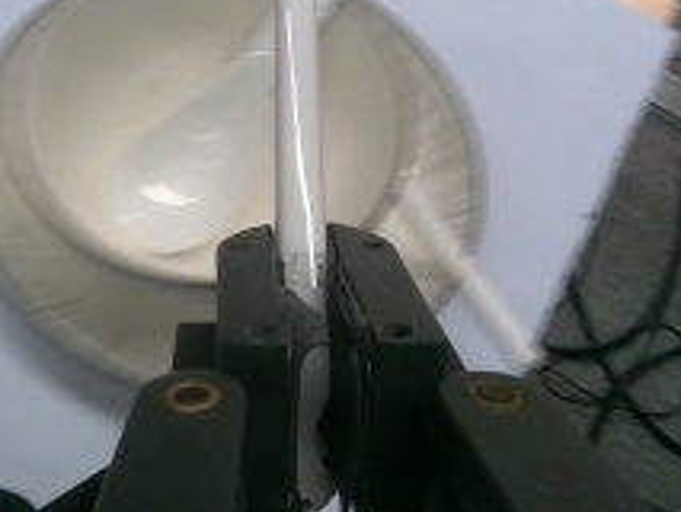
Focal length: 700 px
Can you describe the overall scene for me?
A dark gripper holds a slim, glossy white rod above a cream bowl that sits on a wider plate. A pale spoon lies in the bowl, and another thin white stick or handle rests against the plate on the right. The dishes are on a white surface, with black cables lying on a grey floor beyond it.
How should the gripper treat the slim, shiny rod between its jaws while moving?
Keep a steady, moderate grip and move slowly so the smooth rod doesn't slip or knock the dishes.
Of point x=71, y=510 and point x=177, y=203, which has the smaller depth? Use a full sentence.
Weighing point x=71, y=510 against point x=177, y=203 for camera distance, the nearer is point x=71, y=510.
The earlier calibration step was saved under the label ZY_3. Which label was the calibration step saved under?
ZY_3
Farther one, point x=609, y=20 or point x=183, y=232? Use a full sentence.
When point x=609, y=20 and point x=183, y=232 are compared by camera distance, the farther is point x=609, y=20.
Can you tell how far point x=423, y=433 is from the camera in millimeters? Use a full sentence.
From where the picture was taken, point x=423, y=433 is about 78 millimetres away.
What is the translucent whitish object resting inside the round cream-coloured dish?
A spoon
